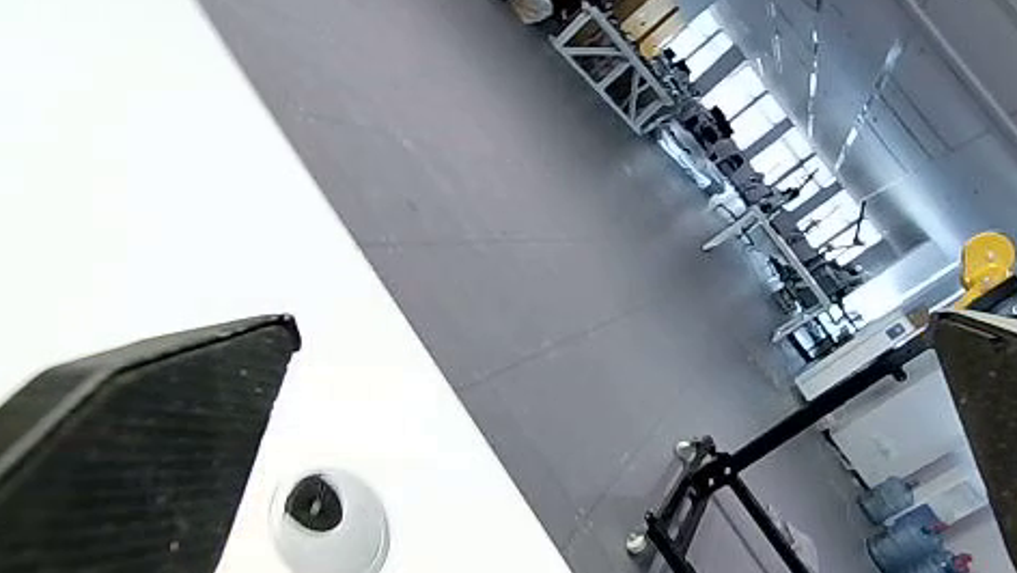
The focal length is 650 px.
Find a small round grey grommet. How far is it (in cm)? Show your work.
Pixel: (328, 522)
Edge pixels: (272, 528), (386, 528)
Apparent span = 386 - 272 = 114 px
Actual span ≈ 5.4 cm
Distance = focal length · actual span / apparent span = 650 · 5.4 / 114 = 30.8 cm
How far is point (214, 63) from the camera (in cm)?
43.1
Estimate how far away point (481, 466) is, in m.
0.403
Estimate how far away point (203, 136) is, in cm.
37.9
